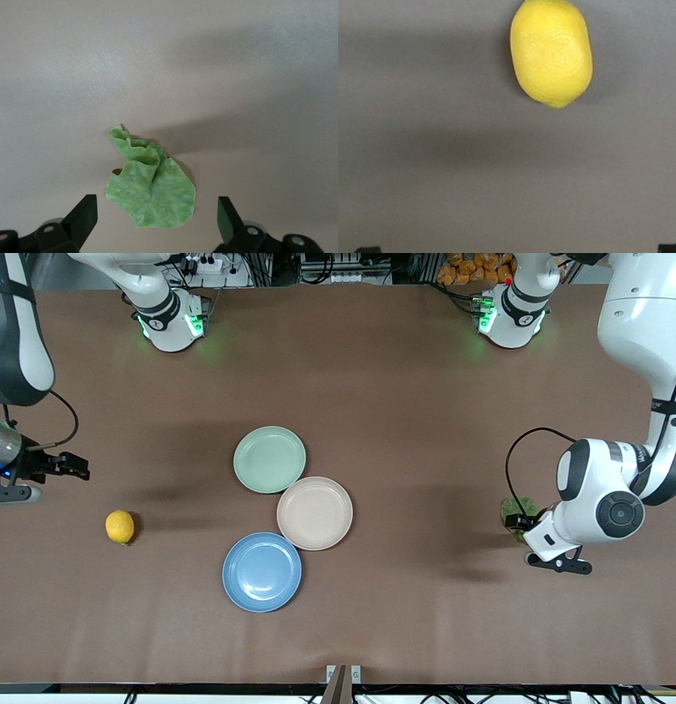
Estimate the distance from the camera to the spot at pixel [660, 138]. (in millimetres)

393

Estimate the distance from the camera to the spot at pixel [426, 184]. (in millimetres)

426

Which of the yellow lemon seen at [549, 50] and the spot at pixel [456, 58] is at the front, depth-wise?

yellow lemon seen at [549, 50]

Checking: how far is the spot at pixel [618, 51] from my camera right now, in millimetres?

377

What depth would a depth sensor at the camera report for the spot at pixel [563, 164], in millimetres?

408

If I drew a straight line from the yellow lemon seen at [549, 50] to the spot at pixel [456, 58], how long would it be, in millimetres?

95

